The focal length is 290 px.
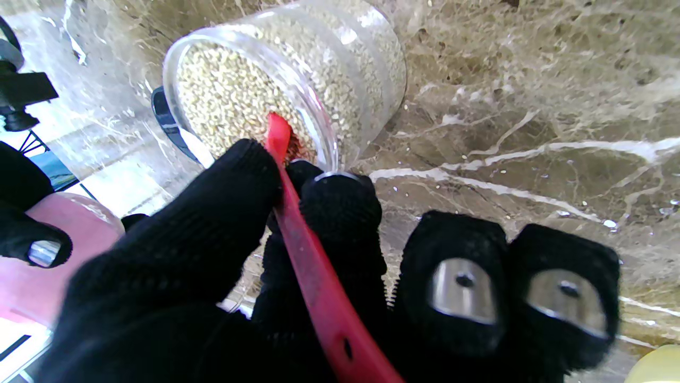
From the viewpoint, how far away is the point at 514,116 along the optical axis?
15.1 centimetres

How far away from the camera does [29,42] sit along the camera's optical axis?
35.4cm

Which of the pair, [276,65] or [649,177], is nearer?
[276,65]

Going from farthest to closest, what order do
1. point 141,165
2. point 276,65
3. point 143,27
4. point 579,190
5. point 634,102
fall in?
point 141,165, point 143,27, point 579,190, point 634,102, point 276,65

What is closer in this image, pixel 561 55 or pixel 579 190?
pixel 561 55

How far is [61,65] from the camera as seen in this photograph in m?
0.35

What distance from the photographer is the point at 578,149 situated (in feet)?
0.48

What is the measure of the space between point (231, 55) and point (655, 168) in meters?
0.20

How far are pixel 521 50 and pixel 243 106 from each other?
127mm

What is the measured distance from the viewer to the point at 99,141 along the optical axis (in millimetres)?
436

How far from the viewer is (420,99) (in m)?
0.17

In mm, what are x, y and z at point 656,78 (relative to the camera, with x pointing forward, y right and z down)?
(116, 128, -48)

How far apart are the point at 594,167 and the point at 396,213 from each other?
12.8 cm

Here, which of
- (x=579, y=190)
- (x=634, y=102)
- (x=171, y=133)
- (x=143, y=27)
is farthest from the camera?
(x=171, y=133)

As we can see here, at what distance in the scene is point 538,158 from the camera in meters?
0.16

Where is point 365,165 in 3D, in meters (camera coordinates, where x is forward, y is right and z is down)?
(0.220, 0.016, -0.023)

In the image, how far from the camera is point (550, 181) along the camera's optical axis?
163 millimetres

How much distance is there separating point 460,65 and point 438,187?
0.267ft

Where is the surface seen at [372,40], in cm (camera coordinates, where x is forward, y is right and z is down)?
(13.6, 1.3, -7.3)

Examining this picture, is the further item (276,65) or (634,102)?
(634,102)

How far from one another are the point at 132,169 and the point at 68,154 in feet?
0.81

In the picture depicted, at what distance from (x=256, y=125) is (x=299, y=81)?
0.03 m

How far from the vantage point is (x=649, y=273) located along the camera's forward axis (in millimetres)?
169
